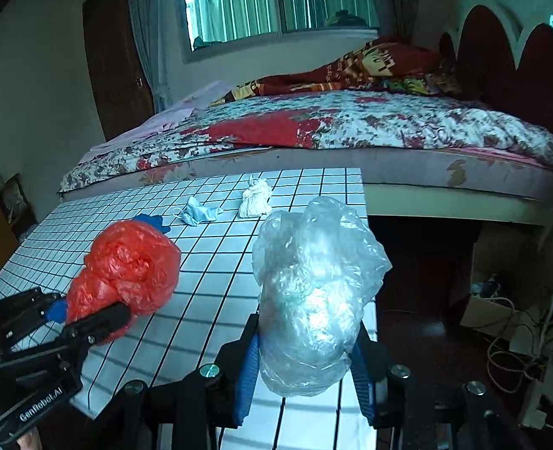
Query: Is pixel x=388, y=335 or is pixel x=259, y=83 the farther one from the camera? Format: JSON
Result: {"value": "pixel x=259, y=83"}
Query: Is pixel x=496, y=155 or is pixel x=449, y=210 the farther one from the camera? Format: JSON
Result: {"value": "pixel x=449, y=210"}
Query: Is pixel x=434, y=302 or is pixel x=440, y=70 the farther one from the camera? Format: JSON
Result: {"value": "pixel x=440, y=70"}
